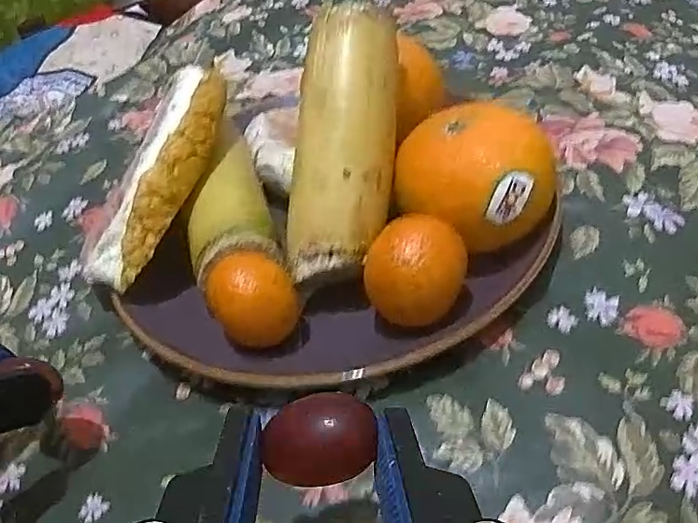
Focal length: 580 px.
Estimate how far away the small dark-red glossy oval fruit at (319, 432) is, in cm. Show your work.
Actual span ≈ 2.0 cm
Edges: (319, 393), (319, 486)
Apparent span = 486 - 393 = 93 px
Depth = focal length * actual span / apparent span = 580 * 2.0 / 93 = 12.5 cm
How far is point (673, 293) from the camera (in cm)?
18.6
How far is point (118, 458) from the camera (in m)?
0.18
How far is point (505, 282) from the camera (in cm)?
19.1
